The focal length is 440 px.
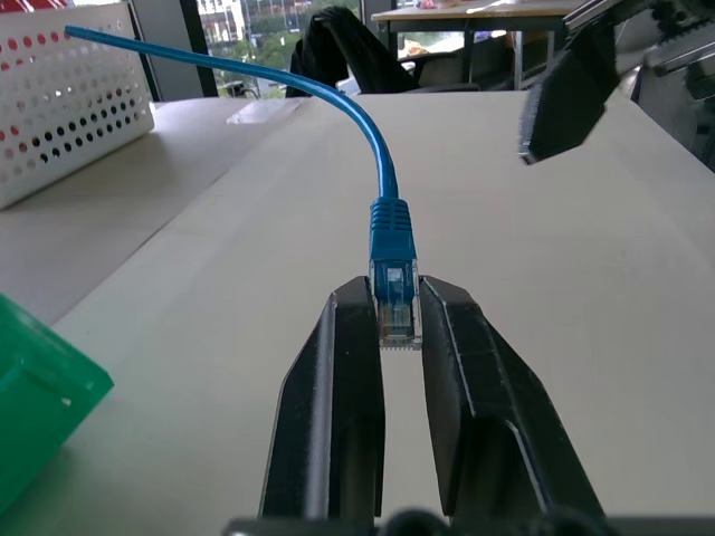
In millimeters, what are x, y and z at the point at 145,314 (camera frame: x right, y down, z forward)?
(-116, 24, 240)

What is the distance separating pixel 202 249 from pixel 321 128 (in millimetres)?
254

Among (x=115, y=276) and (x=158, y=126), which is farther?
(x=158, y=126)

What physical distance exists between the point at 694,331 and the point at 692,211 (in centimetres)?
12.6

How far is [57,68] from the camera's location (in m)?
0.396

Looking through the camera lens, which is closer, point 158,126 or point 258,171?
point 258,171

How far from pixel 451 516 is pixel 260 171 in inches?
14.55

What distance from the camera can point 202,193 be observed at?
1.207 ft

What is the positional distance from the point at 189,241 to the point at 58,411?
0.168 metres

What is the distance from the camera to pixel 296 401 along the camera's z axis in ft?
0.215

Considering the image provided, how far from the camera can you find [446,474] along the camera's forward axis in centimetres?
6.9

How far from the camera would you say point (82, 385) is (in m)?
0.151

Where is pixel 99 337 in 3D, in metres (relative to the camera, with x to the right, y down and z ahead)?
(-0.134, 0.035, 0.228)

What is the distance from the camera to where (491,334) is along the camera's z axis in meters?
0.074

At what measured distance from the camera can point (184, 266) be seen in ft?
0.906

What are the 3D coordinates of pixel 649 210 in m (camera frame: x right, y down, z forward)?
(0.194, -0.040, 0.290)

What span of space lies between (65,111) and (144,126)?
10.3 centimetres

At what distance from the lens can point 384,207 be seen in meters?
0.112

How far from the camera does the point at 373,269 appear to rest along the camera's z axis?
0.101 m

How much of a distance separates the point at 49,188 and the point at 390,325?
0.436 metres

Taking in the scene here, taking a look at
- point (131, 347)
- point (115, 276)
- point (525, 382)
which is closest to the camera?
point (525, 382)

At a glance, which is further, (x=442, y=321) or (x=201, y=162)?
(x=201, y=162)

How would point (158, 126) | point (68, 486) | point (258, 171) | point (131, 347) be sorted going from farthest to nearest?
point (158, 126)
point (258, 171)
point (131, 347)
point (68, 486)
